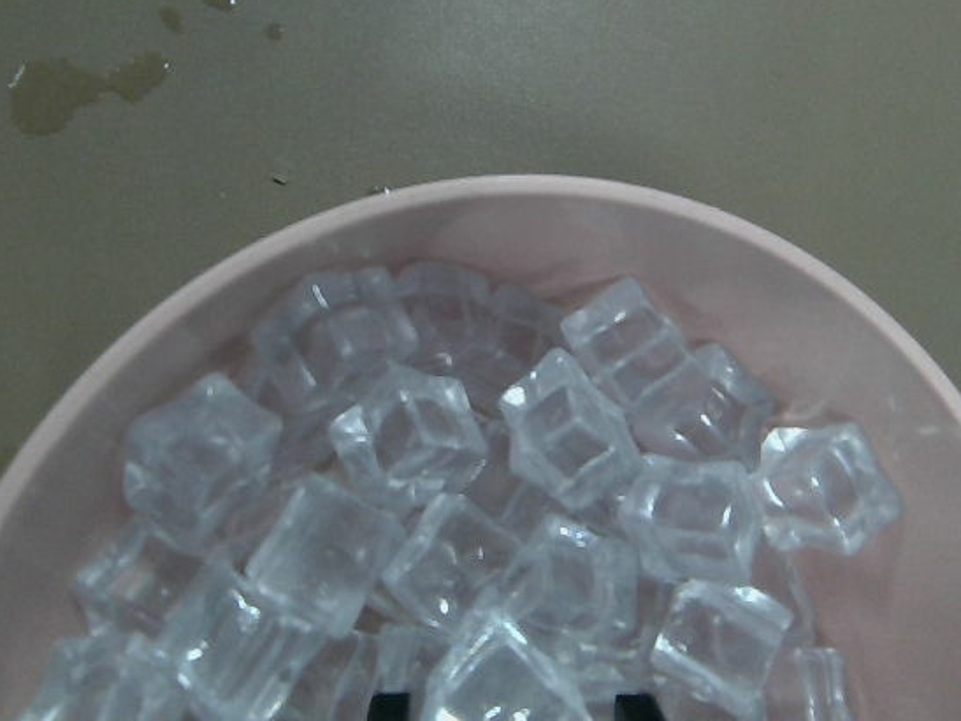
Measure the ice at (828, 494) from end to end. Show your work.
Physical span ~ 2.6 cm
Edges: (823, 428), (833, 550)
Span in the image = sqrt((833 - 823)**2 + (550 - 428)**2) = 122 px
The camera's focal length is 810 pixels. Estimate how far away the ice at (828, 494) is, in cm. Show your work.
Distance = focal length * physical span / span in the image = 810 * 2.6 / 122 = 17.3 cm
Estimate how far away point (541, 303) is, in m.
0.179
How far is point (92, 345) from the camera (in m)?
0.221
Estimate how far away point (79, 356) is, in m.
0.220
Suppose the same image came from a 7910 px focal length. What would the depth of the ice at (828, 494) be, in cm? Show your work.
Distance = focal length * physical span / span in the image = 7910 * 2.6 / 122 = 168.6 cm
